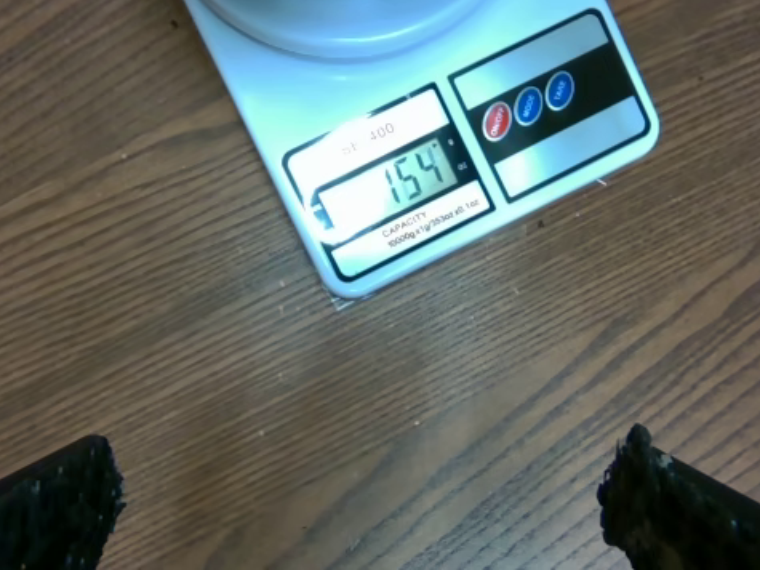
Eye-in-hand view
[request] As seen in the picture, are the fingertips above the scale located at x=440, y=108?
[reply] No.
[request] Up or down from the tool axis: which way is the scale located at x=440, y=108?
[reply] For pointing at the scale located at x=440, y=108, the required vertical shift in the gripper frame is up.
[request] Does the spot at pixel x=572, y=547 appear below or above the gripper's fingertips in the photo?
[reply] In the photo, the spot at pixel x=572, y=547 is below the gripper's fingertips.
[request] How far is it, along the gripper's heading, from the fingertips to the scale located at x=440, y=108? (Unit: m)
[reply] The axial distance from the jaws to the scale located at x=440, y=108 is 0.144 m.
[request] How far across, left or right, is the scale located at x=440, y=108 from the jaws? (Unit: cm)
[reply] In the left-right direction, the scale located at x=440, y=108 is displaced from the claw by 2.7 cm right.
